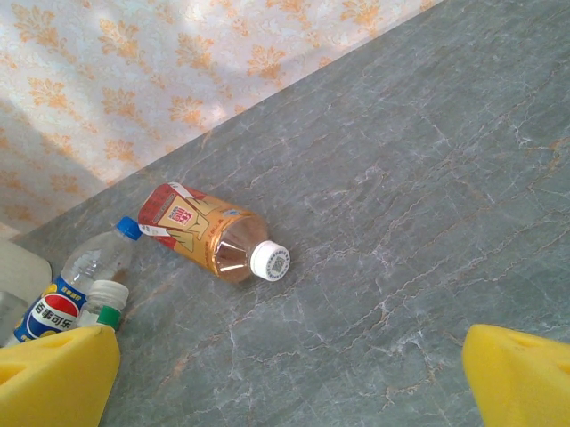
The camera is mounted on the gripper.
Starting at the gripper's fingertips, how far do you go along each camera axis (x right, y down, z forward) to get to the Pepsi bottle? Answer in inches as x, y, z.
(-8.5, 0.9, 11.9)
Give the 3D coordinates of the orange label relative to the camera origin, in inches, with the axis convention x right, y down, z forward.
(-3.8, 0.3, 12.7)
